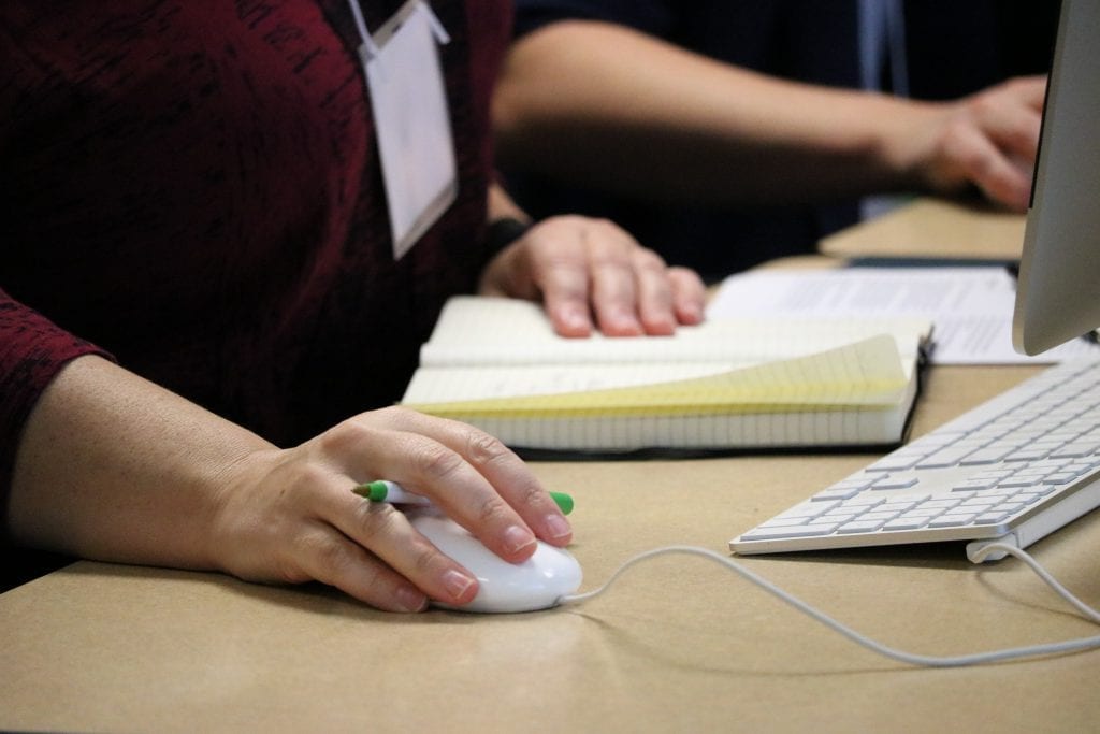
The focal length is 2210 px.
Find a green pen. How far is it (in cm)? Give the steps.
Position in the image: (411, 499)
Opposite edges: (352, 490), (572, 503)
Size in pixels = √((572 - 352)² + (503 - 490)²) = 220 px
Physical size ≈ 10.5 cm
Depth = focal length · physical size / size in pixels = 2210 · 10.5 / 220 = 105.5 cm
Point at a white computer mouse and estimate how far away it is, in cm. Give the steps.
Position in the image: (498, 571)
Opposite edges: (410, 520), (568, 593)
Size in pixels = √((568 - 410)² + (593 - 520)²) = 174 px
Physical size ≈ 8.2 cm
Depth = focal length · physical size / size in pixels = 2210 · 8.2 / 174 = 104.1 cm
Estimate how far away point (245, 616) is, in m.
1.055
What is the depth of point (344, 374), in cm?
153.3
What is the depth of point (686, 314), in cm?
149.5
